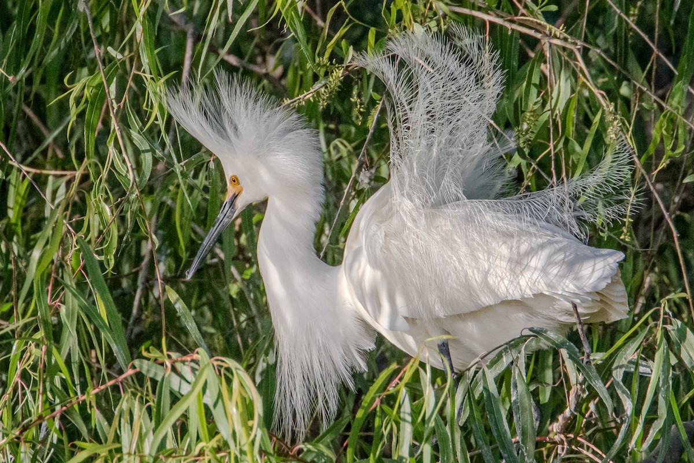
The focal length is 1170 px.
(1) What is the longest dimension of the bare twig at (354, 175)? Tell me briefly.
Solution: 15.7 cm end to end.
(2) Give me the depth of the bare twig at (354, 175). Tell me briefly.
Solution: 103.0 cm, roughly.
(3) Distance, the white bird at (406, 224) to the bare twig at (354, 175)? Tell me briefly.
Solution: Roughly 6.5 cm.
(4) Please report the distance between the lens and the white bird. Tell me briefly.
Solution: The camera is 104.4 cm from the white bird.
